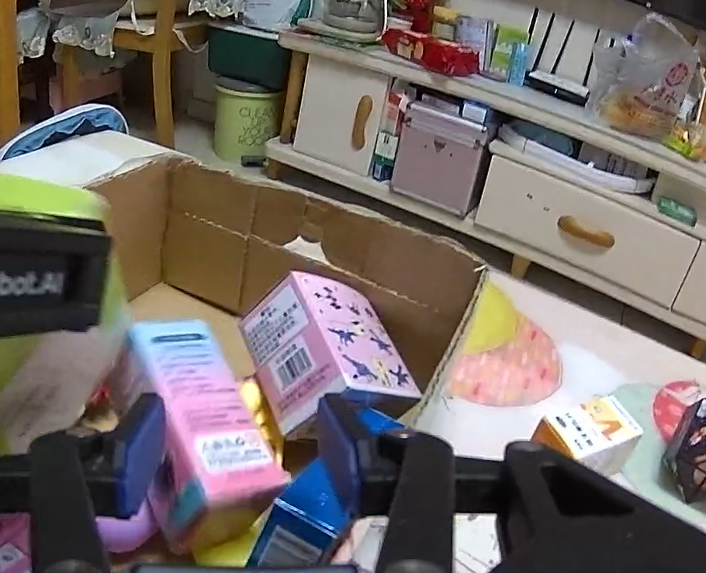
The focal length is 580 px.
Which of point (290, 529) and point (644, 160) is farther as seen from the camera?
point (644, 160)

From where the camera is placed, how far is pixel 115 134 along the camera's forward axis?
60.7cm

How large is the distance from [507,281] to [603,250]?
0.85 m

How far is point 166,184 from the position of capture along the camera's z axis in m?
0.34

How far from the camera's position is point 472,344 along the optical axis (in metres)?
0.40

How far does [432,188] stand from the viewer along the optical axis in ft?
4.39

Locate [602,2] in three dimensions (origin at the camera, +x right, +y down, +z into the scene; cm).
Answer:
(66.2, -69.6, 124.8)

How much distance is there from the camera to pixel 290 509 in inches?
6.67

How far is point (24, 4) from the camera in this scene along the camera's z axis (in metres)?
1.34

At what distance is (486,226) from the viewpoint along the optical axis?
4.332 ft

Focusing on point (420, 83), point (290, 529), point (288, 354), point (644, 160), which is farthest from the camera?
point (420, 83)

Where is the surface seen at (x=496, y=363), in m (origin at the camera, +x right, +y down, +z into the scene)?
(0.101, 0.053, 0.392)

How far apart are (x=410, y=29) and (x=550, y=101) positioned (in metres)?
0.40

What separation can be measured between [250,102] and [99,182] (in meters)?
1.32

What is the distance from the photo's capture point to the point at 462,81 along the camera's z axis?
1.23 meters

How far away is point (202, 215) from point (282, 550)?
222 mm

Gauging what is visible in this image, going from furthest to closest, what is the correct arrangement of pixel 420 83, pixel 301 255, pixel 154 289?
pixel 420 83 → pixel 154 289 → pixel 301 255

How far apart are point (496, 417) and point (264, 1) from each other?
1513 mm

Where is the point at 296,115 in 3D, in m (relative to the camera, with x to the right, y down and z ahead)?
(-0.139, -0.445, 1.468)

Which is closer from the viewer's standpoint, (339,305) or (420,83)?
(339,305)

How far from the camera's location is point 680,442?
309mm

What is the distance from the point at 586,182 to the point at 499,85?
0.30 meters

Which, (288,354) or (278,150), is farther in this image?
(278,150)
